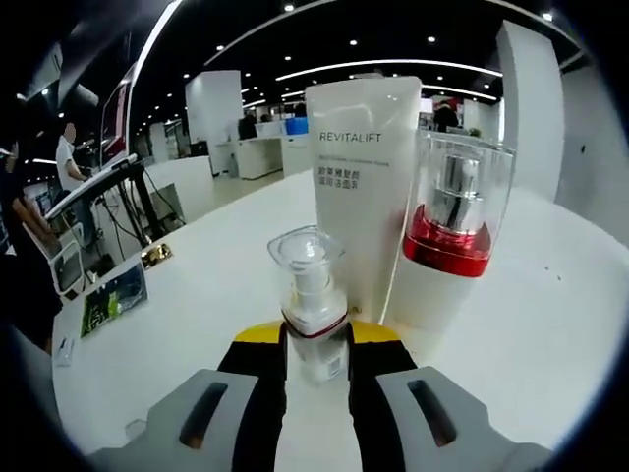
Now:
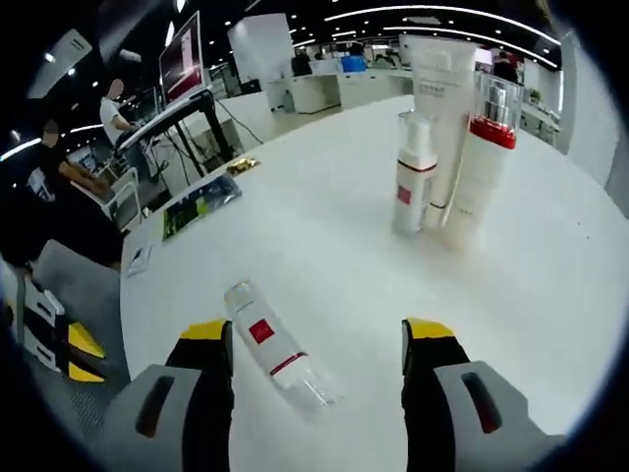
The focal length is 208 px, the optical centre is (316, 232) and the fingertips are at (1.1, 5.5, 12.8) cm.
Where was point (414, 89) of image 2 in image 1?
[315, 176]
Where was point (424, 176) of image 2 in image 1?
[317, 340]
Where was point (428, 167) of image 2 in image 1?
[323, 329]
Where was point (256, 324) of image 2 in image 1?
out of view
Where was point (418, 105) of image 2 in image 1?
[319, 205]
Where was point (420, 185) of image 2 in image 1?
[314, 348]
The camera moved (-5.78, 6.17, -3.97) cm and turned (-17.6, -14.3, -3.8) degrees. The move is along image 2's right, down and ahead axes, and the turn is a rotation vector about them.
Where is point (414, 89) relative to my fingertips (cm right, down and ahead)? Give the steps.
Match in image 1: (315, 176)
Lens distortion: too large to triangulate
Estimated depth ≈ 13.4 cm
Right of the camera ≈ 8.5 cm
Down from the camera ≈ -12.3 cm
From the fingertips = (right, down, depth) − fingertips = (8.5, -12.3, 13.4) − (1.1, 5.5, 12.8) = (7.4, -17.8, 0.6) cm
Between the fingers? no
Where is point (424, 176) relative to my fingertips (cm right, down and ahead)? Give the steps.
Match in image 1: (317, 340)
Lens distortion: too large to triangulate
Estimated depth ≈ 14.6 cm
Right of the camera ≈ 8.6 cm
Down from the camera ≈ -4.4 cm
From the fingertips = (right, down, depth) − fingertips = (8.6, -4.4, 14.6) − (1.1, 5.5, 12.8) = (7.5, -9.9, 1.8) cm
Between the fingers? no
